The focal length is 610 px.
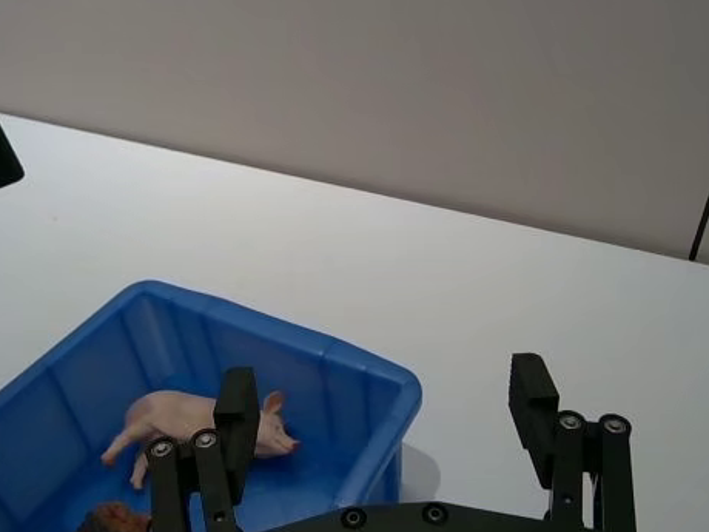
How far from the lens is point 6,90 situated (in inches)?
27.36

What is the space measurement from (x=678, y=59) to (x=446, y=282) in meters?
0.21

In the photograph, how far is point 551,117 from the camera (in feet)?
1.42

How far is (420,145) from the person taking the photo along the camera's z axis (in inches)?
19.50

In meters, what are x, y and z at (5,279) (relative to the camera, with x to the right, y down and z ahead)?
(-0.272, 0.010, 0.477)

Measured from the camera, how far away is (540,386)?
164mm

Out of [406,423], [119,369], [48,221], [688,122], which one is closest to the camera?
[406,423]

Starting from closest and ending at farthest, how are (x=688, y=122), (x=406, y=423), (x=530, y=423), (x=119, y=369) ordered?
(x=530, y=423) < (x=406, y=423) < (x=119, y=369) < (x=688, y=122)

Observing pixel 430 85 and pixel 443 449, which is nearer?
pixel 443 449

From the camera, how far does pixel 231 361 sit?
0.34 m

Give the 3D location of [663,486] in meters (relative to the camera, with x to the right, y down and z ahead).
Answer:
(0.156, 0.111, 0.310)

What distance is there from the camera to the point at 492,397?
36.1cm

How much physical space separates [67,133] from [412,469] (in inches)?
20.96

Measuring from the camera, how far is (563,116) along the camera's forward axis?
1.399 ft

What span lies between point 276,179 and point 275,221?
6.3 cm

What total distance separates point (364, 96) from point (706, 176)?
10.23 inches

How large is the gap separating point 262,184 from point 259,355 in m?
0.27

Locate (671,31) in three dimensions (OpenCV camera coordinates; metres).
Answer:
(0.197, -0.145, 0.362)

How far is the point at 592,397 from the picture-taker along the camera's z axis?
13.97 inches

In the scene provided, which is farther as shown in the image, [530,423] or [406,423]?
[406,423]

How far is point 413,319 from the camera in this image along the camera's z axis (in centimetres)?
41.4

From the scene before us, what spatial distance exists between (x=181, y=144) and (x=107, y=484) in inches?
14.90

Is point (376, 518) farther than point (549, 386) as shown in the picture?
No
